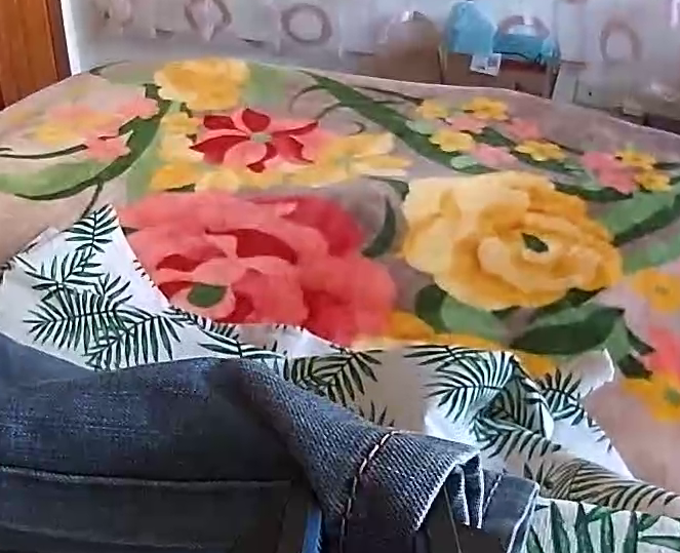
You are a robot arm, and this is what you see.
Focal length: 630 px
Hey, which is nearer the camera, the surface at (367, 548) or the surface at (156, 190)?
surface at (367, 548)
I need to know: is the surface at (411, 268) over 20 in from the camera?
yep
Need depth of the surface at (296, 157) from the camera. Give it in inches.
37.4
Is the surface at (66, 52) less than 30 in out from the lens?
nope
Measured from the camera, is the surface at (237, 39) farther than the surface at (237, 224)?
yep
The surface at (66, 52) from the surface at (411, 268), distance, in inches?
71.3
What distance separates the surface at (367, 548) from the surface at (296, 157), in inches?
34.8
